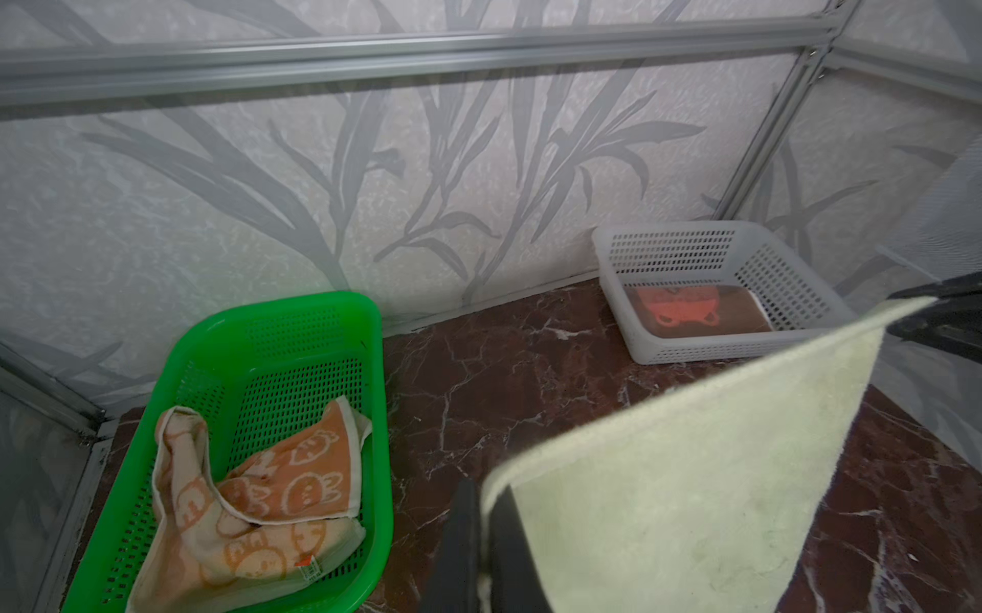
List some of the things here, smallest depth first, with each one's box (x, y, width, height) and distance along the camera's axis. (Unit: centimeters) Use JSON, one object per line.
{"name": "orange patterned towel", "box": [127, 397, 244, 216], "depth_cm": 39.4}
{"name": "green plastic basket", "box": [63, 292, 330, 321], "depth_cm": 53.5}
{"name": "white plastic basket", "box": [592, 221, 263, 143], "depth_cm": 58.2}
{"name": "red brown cloth", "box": [625, 285, 148, 53], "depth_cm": 62.4}

